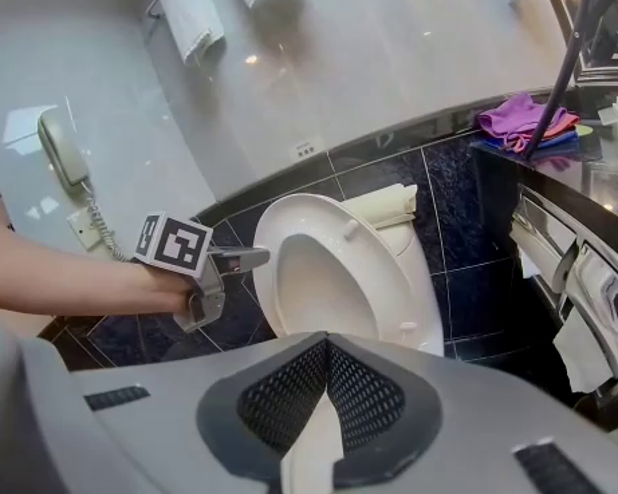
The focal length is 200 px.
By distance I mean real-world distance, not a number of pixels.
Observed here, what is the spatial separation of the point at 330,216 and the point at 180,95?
661 millimetres

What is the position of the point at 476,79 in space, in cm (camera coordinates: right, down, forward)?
(35.9, -36.3, 26.9)

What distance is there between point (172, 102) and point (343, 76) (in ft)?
1.94

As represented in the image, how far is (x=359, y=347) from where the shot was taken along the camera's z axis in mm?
92

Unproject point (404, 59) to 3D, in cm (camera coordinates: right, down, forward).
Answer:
(19.9, -40.7, 30.6)

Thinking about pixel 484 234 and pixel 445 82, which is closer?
pixel 445 82

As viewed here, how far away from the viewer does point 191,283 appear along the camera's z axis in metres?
0.24

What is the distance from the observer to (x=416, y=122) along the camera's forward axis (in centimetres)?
37.5

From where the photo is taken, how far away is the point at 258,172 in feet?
1.93

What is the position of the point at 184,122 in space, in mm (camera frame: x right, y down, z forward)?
(-436, -415, 569)

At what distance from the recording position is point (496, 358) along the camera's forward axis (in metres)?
0.55

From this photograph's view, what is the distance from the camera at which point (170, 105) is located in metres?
0.55

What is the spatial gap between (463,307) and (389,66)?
0.80 meters

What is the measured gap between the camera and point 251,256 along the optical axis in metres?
0.32

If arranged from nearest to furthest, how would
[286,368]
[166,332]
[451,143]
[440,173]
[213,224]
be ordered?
[286,368], [451,143], [440,173], [166,332], [213,224]

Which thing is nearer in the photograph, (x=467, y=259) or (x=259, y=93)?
(x=259, y=93)

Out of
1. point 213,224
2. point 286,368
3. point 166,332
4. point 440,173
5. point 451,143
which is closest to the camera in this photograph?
point 286,368

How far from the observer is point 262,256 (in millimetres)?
334

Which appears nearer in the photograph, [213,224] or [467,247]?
[467,247]

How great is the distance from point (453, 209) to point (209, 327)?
0.80m

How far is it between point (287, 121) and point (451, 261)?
0.63 metres

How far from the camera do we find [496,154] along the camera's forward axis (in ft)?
0.84

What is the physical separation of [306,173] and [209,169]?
35.9 centimetres
